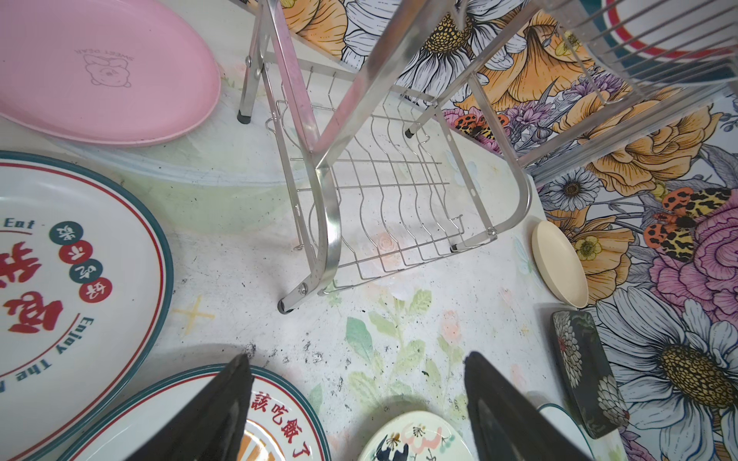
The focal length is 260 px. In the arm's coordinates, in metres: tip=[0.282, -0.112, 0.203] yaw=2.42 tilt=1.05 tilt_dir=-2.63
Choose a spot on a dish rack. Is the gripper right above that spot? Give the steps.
Dish rack: at (380, 221)
Where the gripper would land: (251, 373)
Offset right in the picture ≈ 0.149 m
Offset up in the picture ≈ 0.186 m
Picture right, in the arm's axes = (cos(yaw), sin(yaw)) = (cos(2.42), sin(2.42)) = (-0.751, 0.661)
Picture up, in the arm's axes = (-sin(yaw), cos(yaw)) = (-0.661, -0.751)
Move = offset right * picture right + offset up * picture up = 0.149 * (-0.751, 0.661) + 0.186 * (-0.661, -0.751) = (-0.235, -0.041) m
Target = tip + move = (0.282, -0.112) + (-0.235, -0.041) = (0.047, -0.153) m
Length of the move = sqrt((-0.235)^2 + (-0.041)^2) = 0.239 m
Lined up (within 0.02 m)? 0.239 >= 0.02, so no
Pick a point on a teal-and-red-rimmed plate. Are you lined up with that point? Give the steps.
Teal-and-red-rimmed plate: at (283, 434)
Where the gripper would land: (251, 373)
Offset right in the picture ≈ 0.033 m
Offset up in the picture ≈ -0.045 m
Picture right, in the arm's axes = (cos(yaw), sin(yaw)) = (cos(2.42), sin(2.42)) = (-0.751, 0.661)
Picture up, in the arm's axes = (-sin(yaw), cos(yaw)) = (-0.661, -0.751)
Move = offset right * picture right + offset up * picture up = 0.033 * (-0.751, 0.661) + (-0.045) * (-0.661, -0.751) = (0.005, 0.056) m
Target = tip + move = (0.282, -0.112) + (0.005, 0.056) = (0.287, -0.056) m
Length of the move = sqrt(0.005^2 + 0.056^2) = 0.056 m
Lined up (within 0.02 m)? 0.056 >= 0.02, so no
